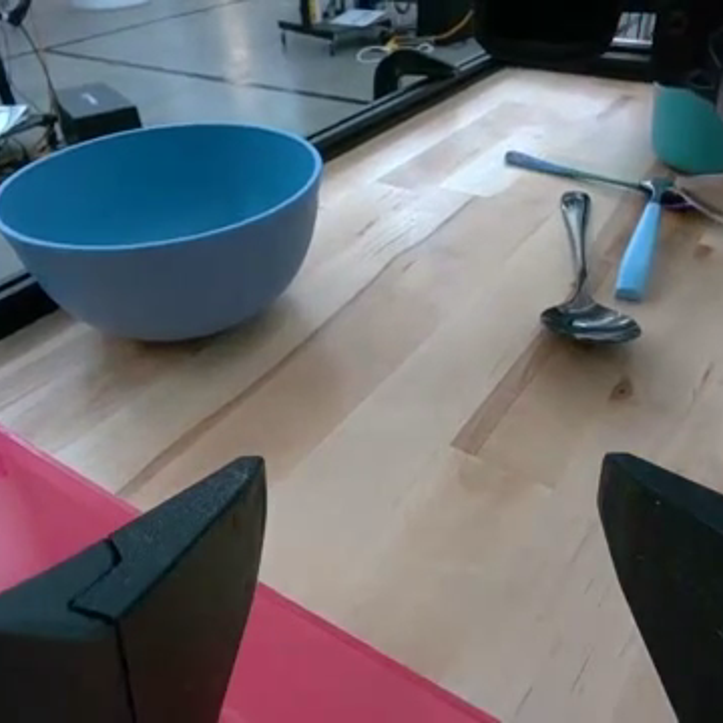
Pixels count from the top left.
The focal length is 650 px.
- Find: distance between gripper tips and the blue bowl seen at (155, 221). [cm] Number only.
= 31.0
